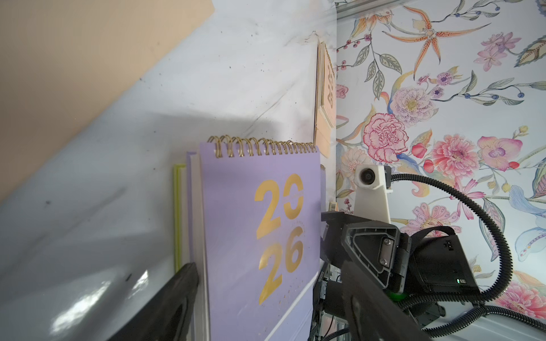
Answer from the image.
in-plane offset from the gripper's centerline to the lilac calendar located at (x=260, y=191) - left: 0.6 cm, up: 2.1 cm
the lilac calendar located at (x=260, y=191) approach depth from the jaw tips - 3.9 cm
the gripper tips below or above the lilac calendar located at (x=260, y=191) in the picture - below
